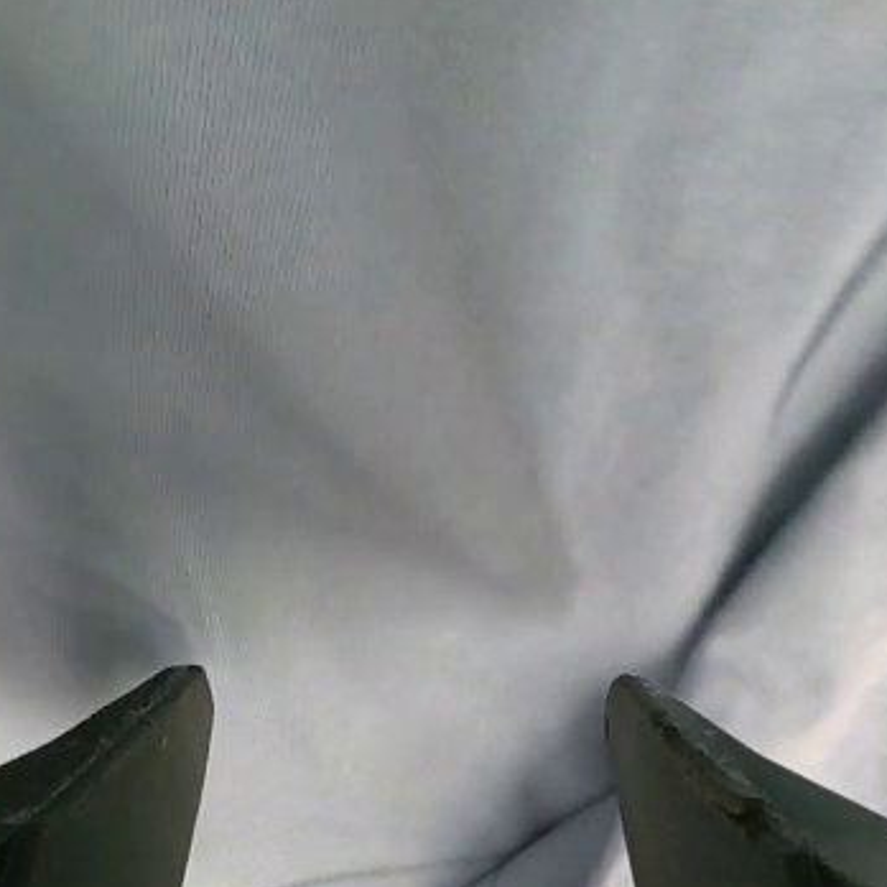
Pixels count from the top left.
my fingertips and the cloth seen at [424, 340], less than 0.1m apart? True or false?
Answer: true
